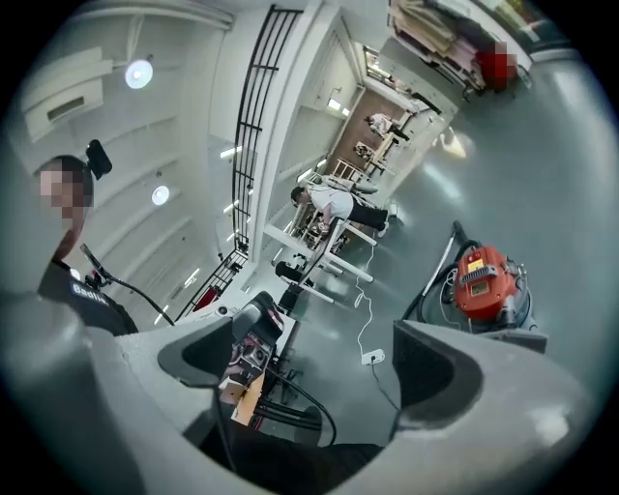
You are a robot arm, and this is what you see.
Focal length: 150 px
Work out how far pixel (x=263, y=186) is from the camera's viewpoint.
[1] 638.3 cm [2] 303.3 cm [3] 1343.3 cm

2

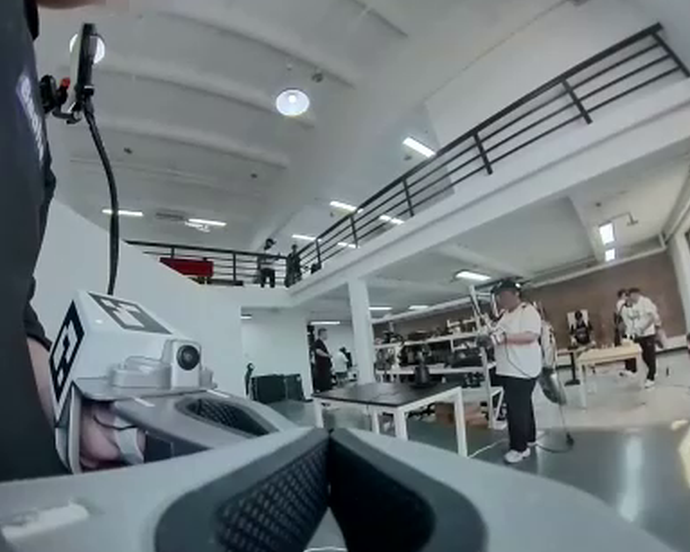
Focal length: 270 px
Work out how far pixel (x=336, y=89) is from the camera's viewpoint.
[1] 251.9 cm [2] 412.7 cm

2

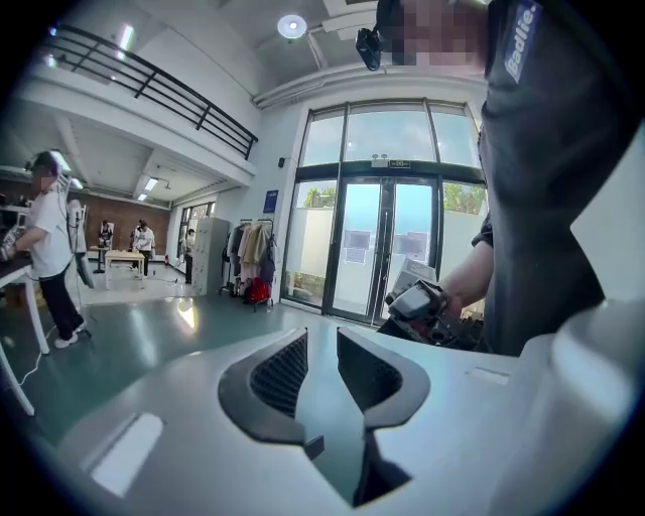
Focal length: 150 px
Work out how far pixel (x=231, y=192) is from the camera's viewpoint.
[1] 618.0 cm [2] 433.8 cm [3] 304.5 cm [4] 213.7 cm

3

